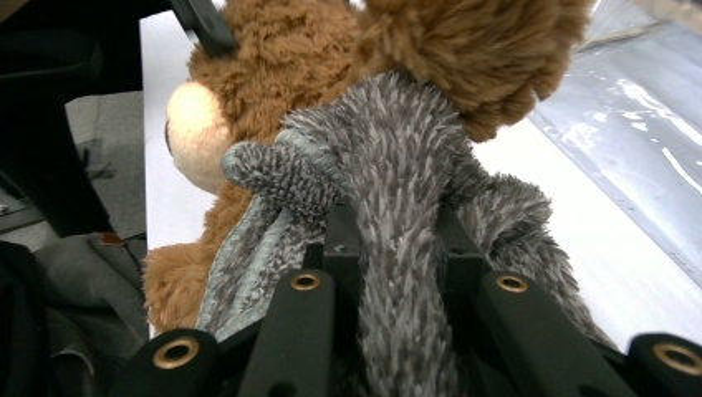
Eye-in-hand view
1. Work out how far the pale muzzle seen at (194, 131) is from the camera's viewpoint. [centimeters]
About 15 cm
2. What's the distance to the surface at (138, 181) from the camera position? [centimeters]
About 117 cm
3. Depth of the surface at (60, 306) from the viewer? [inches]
About 12 in
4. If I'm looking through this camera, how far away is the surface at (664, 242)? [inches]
About 8 in
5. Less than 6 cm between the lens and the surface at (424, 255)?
No
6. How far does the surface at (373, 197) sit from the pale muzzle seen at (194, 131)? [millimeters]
About 99 mm
